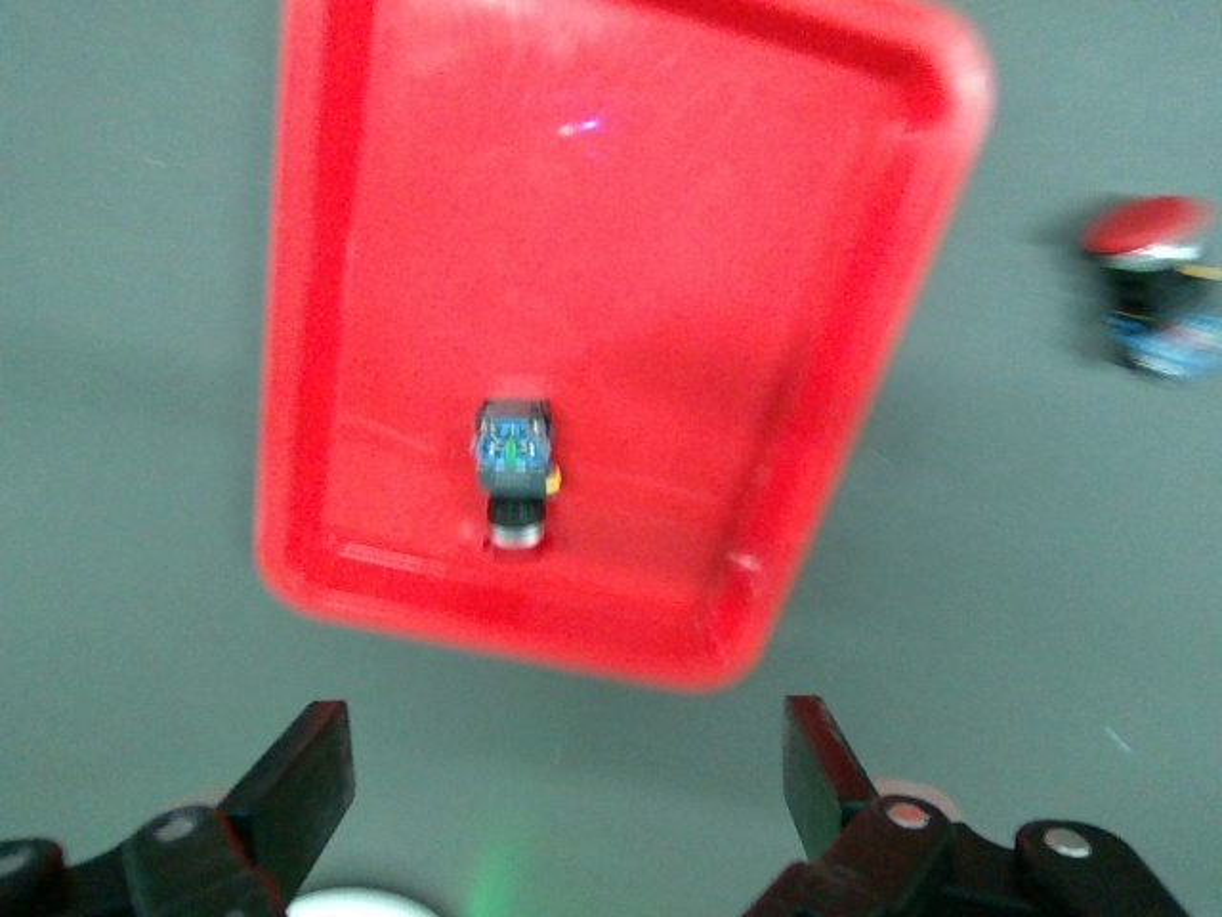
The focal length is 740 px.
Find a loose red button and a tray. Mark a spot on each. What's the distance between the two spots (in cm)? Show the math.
Loose red button: at (1154, 285), depth ≈ 32.3 cm
Tray: at (631, 230), depth ≈ 33.2 cm
Difference across the image ≈ 23.2 cm
Depth difference = 33.2 - 32.3 = 0.9 cm
Distance = √(difference across the image² + depth difference²) = √(23.2² + 0.9²) = 23.2 cm
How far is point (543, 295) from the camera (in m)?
0.34
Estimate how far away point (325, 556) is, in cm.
39.4
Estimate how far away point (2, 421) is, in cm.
36.7
